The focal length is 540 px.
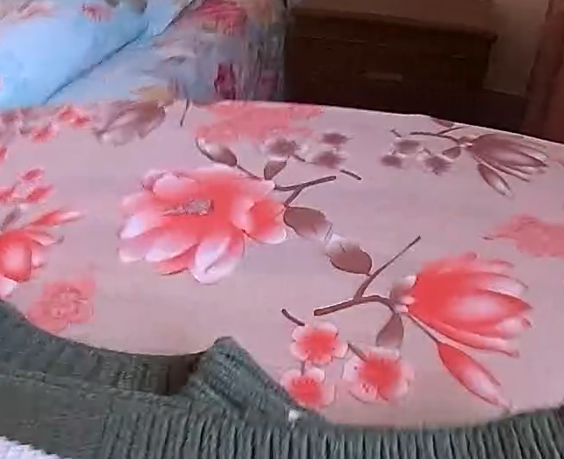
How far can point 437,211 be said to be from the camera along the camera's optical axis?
9.09 inches

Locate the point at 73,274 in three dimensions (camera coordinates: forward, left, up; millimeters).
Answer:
(216, 89, -15)

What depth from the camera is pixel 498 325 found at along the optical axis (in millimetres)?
178

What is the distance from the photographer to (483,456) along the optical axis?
113 mm

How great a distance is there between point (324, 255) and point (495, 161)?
11.5 cm

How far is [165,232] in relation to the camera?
0.757 feet

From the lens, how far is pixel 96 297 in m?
0.20

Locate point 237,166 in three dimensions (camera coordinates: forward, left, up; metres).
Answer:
(0.266, 0.022, 0.032)

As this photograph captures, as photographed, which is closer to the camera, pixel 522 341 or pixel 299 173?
pixel 522 341

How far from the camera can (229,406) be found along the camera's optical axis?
13.6cm

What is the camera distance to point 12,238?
241 millimetres

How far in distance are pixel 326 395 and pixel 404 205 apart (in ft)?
0.34

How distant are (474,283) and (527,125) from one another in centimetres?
123.7

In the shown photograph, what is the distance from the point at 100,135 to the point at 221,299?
0.538ft

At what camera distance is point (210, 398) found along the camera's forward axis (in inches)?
5.45

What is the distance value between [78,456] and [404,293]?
4.94 inches

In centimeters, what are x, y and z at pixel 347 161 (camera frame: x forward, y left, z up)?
(26.4, -3.1, 3.4)

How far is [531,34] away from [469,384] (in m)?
1.49

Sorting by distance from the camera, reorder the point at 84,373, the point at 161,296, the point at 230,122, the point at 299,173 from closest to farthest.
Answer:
the point at 84,373 < the point at 161,296 < the point at 299,173 < the point at 230,122

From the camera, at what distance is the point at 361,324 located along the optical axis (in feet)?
0.60

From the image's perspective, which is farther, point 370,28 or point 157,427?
point 370,28

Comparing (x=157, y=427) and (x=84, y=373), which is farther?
(x=84, y=373)

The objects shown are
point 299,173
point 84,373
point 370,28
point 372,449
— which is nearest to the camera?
point 372,449
